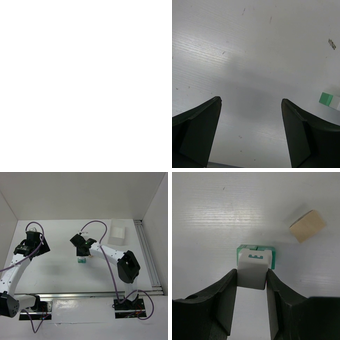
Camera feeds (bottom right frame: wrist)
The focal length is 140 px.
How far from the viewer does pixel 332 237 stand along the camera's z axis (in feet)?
0.731

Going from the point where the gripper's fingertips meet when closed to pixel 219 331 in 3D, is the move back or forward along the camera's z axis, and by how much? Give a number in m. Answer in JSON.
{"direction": "back", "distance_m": 0.069}

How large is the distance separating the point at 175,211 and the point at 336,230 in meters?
0.270

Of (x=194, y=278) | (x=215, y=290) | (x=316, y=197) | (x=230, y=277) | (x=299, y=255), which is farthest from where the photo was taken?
(x=194, y=278)

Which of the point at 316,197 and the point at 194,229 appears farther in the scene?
the point at 194,229

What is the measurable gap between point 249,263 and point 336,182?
0.186 meters

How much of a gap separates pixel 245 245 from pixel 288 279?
0.098 m

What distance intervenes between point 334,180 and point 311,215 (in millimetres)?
67

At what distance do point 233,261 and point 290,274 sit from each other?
0.106 metres

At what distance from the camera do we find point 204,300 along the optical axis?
67mm

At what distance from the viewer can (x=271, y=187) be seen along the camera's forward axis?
211 mm

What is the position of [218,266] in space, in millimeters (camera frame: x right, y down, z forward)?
(-69, 20, 253)

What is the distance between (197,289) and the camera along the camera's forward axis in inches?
10.57

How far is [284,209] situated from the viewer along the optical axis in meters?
0.218

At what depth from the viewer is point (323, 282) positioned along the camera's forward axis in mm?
244

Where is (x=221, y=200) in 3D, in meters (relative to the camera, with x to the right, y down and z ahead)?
(-0.056, -0.090, 0.222)

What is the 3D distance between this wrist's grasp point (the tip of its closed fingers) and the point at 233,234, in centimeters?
10.7

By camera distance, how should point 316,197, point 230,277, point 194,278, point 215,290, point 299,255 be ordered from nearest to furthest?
point 215,290, point 230,277, point 316,197, point 299,255, point 194,278

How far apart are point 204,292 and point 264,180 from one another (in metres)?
0.192

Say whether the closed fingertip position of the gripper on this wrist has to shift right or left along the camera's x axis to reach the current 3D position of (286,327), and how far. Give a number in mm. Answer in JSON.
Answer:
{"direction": "right", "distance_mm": 18}

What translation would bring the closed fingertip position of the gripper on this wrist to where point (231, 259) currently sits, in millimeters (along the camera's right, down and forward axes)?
(-39, -11, 98)

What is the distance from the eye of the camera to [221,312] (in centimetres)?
8.3

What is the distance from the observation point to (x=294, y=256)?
236 millimetres

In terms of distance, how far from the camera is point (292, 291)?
0.088m

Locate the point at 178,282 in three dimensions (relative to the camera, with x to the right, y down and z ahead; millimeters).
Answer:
(-152, 52, 268)

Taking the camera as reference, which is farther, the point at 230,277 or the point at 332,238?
the point at 332,238

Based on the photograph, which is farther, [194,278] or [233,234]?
[194,278]
